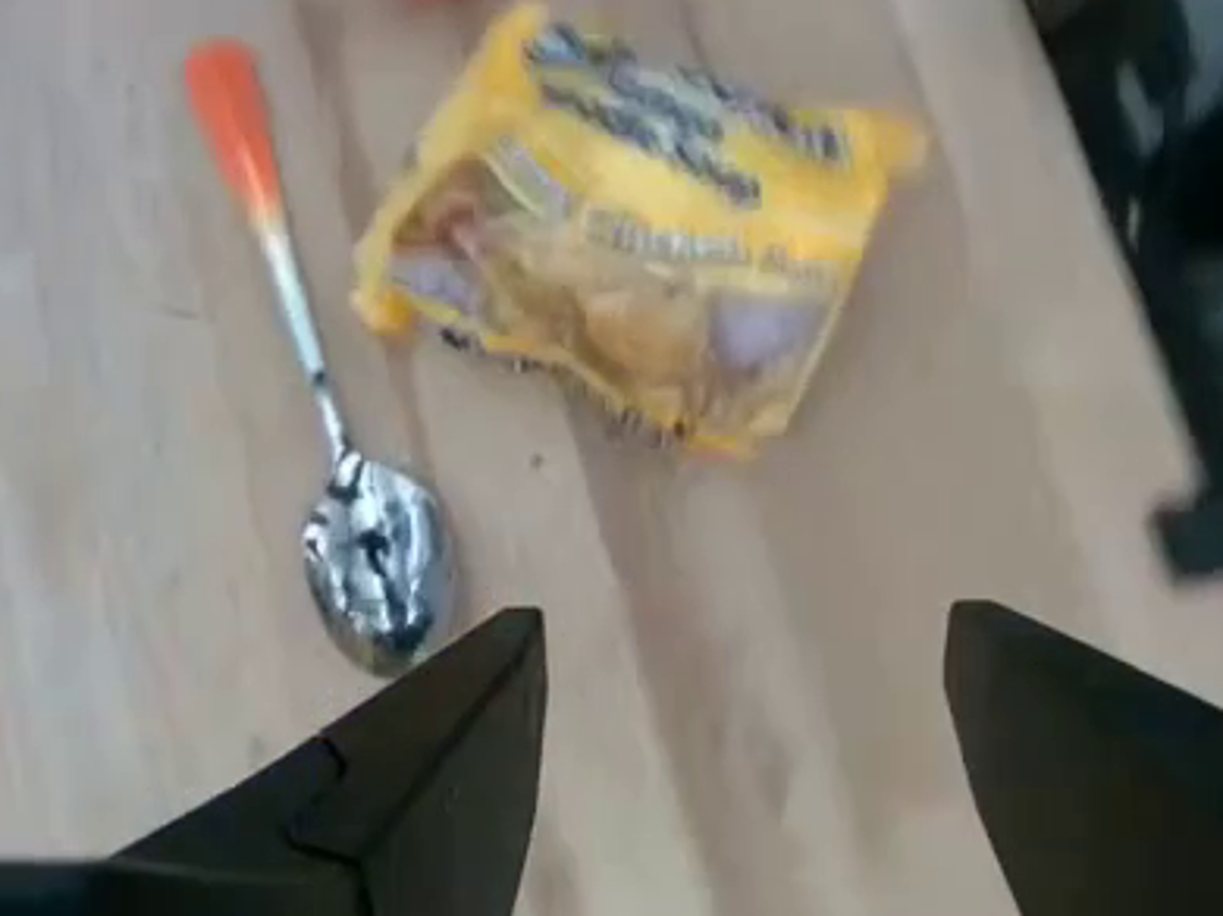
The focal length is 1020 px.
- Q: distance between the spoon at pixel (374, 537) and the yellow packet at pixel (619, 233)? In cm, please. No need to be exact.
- Around 10 cm.
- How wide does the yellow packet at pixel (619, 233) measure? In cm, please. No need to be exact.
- Around 13 cm.
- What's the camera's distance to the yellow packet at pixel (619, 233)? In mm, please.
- Around 268 mm.
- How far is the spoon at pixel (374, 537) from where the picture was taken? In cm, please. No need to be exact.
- Around 27 cm.
